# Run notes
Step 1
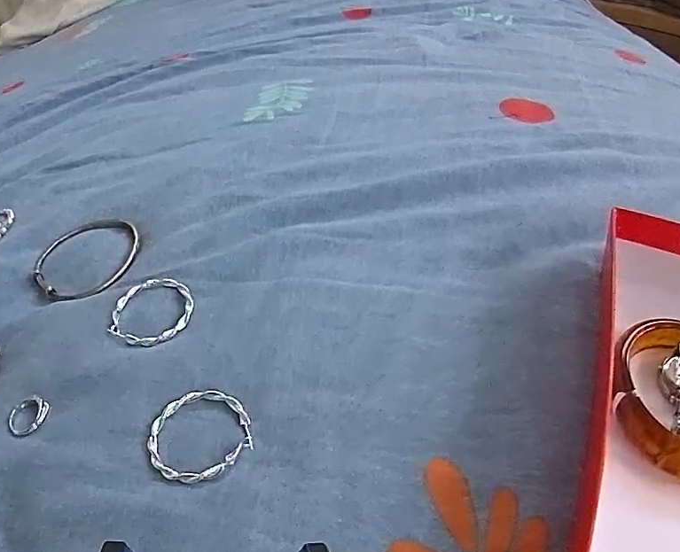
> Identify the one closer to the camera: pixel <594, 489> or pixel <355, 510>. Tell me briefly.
Pixel <594, 489>, by the look of it.
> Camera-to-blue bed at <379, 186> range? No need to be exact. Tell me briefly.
The blue bed at <379, 186> sits about 32 cm away.
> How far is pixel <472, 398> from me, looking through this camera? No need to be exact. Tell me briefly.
Approximately 20 cm.
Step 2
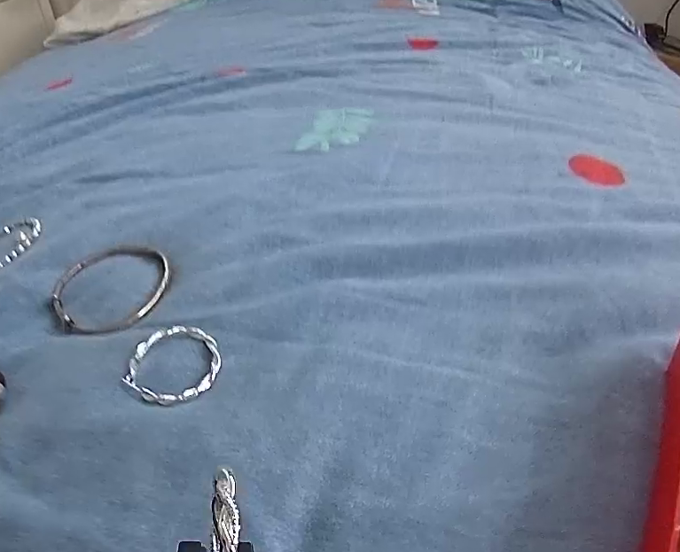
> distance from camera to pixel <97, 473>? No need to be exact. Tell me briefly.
I'd say 18 cm.
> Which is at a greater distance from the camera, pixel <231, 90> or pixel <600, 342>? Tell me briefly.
Pixel <231, 90>, it's more distant.
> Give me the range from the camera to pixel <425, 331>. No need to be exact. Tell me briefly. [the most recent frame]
Roughly 23 cm from the viewpoint.
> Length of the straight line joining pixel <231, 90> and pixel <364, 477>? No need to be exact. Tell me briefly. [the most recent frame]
Estimated: 46 cm.
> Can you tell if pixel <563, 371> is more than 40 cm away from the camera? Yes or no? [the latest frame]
no
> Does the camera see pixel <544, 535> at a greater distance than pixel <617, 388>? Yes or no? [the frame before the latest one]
no
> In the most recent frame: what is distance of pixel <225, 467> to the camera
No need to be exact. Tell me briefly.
Roughly 18 cm from the viewpoint.
